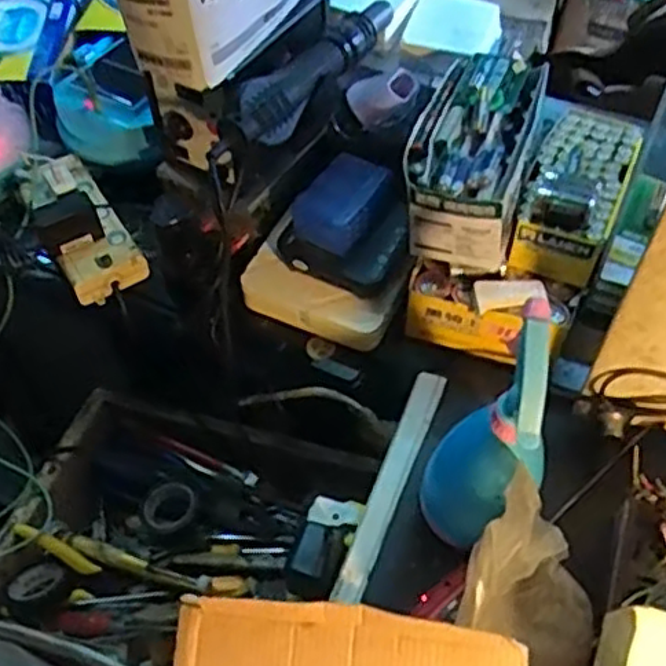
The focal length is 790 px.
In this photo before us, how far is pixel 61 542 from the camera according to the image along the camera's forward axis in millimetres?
773

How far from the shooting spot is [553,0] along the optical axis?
2.026 metres

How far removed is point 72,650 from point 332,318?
376mm

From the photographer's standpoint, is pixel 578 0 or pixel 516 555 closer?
pixel 516 555

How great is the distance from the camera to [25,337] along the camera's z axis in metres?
0.824

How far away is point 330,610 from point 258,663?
0.050 metres

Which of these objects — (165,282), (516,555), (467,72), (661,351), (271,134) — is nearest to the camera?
(516,555)

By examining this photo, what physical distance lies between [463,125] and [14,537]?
57.1 cm

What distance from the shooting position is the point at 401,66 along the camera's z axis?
776 millimetres

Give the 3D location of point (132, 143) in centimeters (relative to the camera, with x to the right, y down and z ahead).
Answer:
(-21.1, -20.0, 83.1)

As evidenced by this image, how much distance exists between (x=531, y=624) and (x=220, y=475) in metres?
0.403

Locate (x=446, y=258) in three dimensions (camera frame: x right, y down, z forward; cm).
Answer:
(9.6, -6.4, 66.9)

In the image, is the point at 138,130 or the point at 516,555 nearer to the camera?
the point at 516,555

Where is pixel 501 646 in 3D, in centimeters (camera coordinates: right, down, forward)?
(8.5, 15.9, 40.1)

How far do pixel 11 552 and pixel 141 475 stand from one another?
0.143 metres

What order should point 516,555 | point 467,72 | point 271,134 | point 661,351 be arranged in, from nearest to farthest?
point 516,555, point 661,351, point 271,134, point 467,72

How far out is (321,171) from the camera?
720mm

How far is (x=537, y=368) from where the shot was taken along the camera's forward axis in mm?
468

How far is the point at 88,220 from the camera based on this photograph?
2.460ft

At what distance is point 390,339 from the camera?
2.524ft

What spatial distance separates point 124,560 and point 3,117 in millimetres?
494

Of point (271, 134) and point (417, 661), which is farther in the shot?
point (271, 134)

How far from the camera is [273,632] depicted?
421mm
